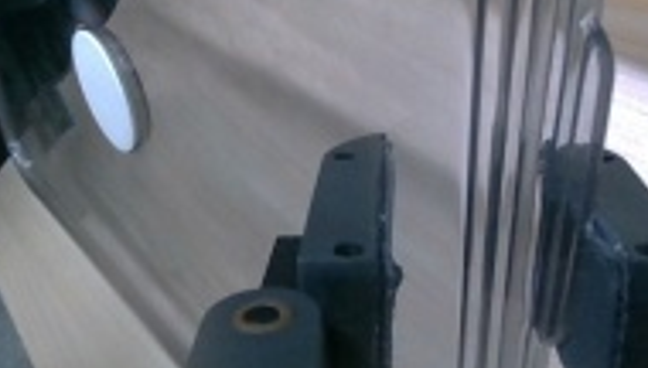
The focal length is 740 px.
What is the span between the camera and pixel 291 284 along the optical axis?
8.4cm

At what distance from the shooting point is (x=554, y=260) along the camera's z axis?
8.8 cm

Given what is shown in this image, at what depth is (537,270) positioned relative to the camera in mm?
90

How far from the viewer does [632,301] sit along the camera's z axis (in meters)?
0.07

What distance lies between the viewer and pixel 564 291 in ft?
0.29

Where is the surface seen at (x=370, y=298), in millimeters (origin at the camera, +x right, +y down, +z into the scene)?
(5, 12, 78)

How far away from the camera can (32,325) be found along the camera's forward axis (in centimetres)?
33.3

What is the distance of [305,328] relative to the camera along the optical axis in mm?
70

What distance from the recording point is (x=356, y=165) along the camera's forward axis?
0.339 feet

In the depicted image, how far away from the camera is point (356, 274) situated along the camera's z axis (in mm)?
77

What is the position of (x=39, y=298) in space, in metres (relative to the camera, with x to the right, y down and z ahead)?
(-0.122, 0.049, 0.338)

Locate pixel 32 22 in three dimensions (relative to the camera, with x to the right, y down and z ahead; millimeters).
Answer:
(-128, -72, 339)
